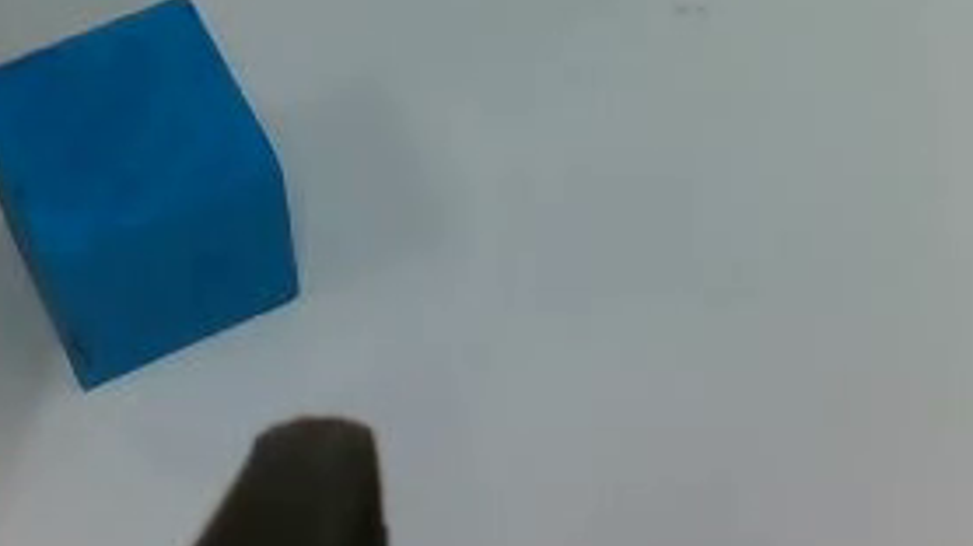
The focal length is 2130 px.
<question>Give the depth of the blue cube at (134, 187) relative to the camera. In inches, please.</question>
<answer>Its depth is about 16.0 in.</answer>
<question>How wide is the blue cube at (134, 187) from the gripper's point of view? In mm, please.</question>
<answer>That'd be about 51 mm.</answer>
